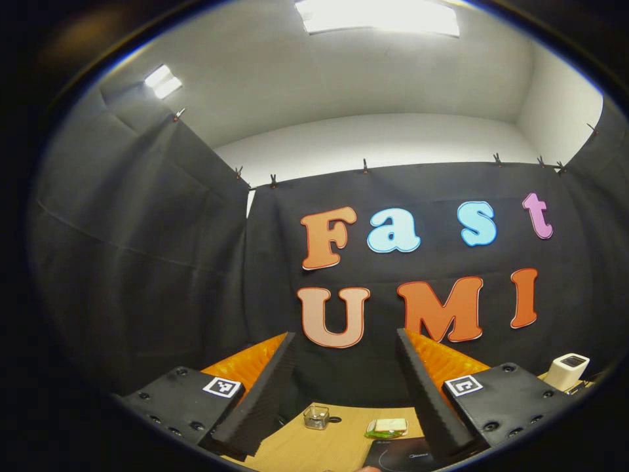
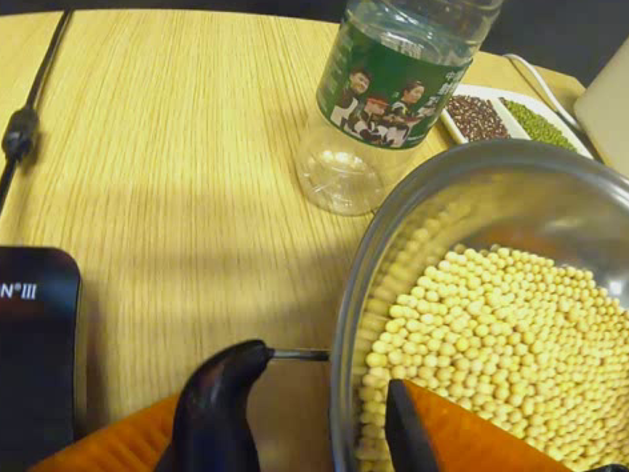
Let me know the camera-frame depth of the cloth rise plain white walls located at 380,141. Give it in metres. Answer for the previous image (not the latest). 1.8 m.
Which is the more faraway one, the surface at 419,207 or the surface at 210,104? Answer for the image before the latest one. That would be the surface at 210,104.
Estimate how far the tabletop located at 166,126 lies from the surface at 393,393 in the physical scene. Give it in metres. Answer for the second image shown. 0.2 m
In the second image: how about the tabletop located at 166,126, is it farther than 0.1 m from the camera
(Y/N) Y.
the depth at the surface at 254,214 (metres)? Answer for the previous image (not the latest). I'd say 1.1 m.
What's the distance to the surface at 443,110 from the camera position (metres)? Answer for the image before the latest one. Close to 1.7 m.
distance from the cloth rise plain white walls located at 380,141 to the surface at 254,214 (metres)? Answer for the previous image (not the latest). 1.5 m or so.
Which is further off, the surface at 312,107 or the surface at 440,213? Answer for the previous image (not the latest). That would be the surface at 312,107.
